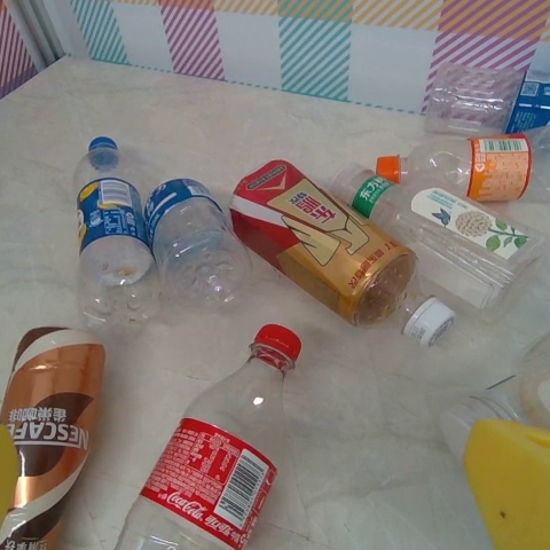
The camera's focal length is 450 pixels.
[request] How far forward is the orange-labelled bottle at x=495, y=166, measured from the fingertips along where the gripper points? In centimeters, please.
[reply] ~28.0 centimetres
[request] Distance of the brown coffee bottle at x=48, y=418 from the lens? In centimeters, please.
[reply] ~26.1 centimetres
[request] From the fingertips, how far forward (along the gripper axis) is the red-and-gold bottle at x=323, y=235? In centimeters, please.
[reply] ~22.2 centimetres
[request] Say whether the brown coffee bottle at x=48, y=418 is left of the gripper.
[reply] yes
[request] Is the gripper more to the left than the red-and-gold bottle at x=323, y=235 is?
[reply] yes
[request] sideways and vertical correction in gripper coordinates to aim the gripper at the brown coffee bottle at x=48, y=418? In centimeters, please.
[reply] left by 10.9 centimetres, then down by 11.8 centimetres
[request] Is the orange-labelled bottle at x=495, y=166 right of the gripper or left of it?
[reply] right
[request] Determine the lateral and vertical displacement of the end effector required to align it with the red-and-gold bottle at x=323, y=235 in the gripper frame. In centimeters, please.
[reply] right by 6.0 centimetres, then down by 3.9 centimetres
